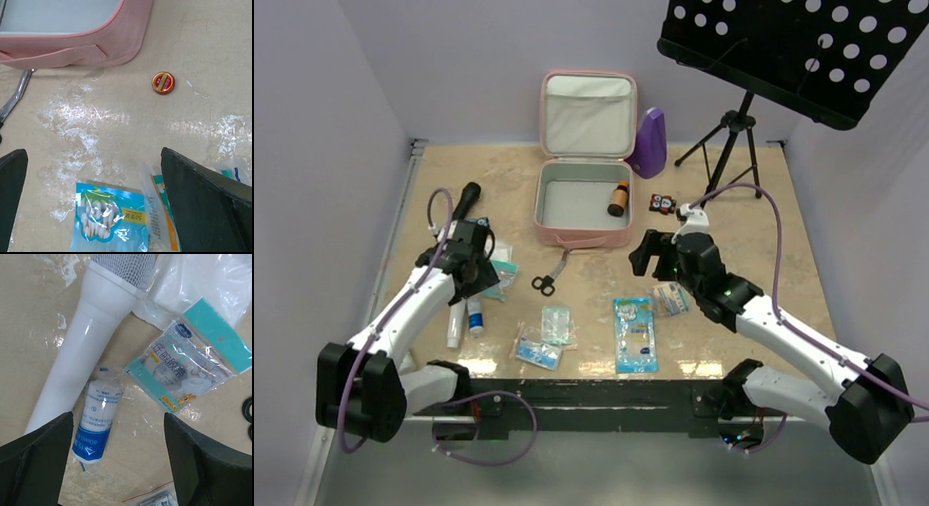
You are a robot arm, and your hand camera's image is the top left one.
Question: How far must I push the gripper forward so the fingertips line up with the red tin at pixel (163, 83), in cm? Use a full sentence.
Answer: The gripper's remaining advance to be level with the red tin at pixel (163, 83) is 13 cm.

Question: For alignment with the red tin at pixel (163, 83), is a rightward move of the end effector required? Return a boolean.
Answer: true

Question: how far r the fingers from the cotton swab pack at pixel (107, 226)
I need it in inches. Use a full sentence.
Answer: Right now, the cotton swab pack at pixel (107, 226) is 6 in from the gripper tips.

